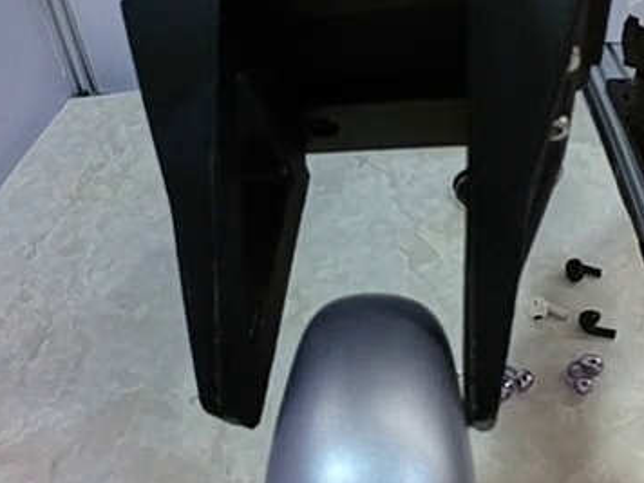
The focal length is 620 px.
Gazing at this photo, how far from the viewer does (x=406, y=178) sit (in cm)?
59.0

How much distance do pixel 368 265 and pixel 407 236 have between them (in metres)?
0.047

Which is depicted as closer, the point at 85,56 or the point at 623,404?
the point at 623,404

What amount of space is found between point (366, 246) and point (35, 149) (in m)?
0.490

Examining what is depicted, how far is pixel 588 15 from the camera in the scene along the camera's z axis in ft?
0.406

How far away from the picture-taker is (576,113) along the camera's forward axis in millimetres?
636

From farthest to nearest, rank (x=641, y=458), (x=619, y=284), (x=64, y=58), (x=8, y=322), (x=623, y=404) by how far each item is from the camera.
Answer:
(x=64, y=58), (x=8, y=322), (x=619, y=284), (x=623, y=404), (x=641, y=458)

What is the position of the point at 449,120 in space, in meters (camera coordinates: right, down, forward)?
(0.030, -0.028, 0.140)

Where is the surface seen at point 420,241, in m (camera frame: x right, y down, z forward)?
(0.085, 0.000, 0.524)

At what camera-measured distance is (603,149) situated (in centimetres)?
58.2

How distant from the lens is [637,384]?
0.385 metres

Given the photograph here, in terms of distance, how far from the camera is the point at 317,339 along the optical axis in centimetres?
8.6

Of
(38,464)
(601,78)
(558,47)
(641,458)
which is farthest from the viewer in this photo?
(601,78)

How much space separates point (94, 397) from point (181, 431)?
8.4cm

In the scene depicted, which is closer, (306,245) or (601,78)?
(306,245)

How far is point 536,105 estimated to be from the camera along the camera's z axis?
0.085m

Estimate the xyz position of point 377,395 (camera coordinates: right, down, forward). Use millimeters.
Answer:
(7, 19, 75)

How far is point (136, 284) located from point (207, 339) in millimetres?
464

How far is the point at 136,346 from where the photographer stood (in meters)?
0.484

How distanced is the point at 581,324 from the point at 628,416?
3.25 inches

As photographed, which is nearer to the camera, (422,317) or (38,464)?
(422,317)

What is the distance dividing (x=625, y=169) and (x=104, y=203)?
0.540 metres

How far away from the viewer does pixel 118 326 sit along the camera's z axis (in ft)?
1.650
